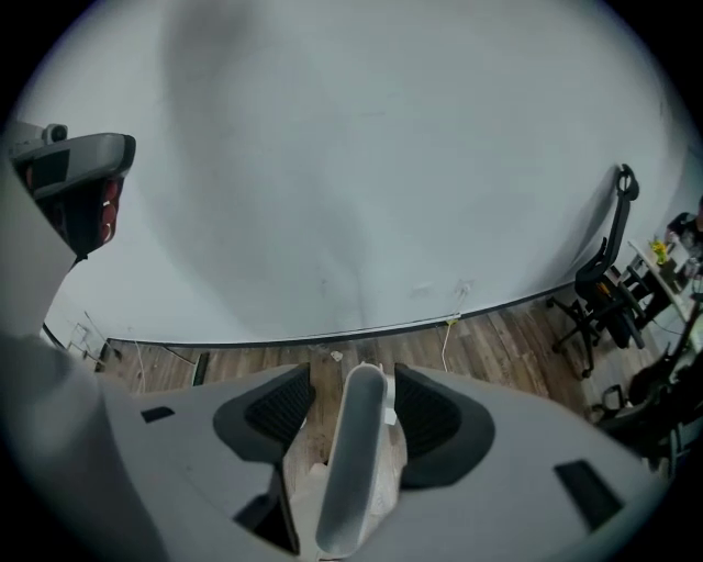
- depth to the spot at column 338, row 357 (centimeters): 86.3
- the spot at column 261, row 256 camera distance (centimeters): 46.4
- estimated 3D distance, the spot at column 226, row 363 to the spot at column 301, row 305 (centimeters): 77.2
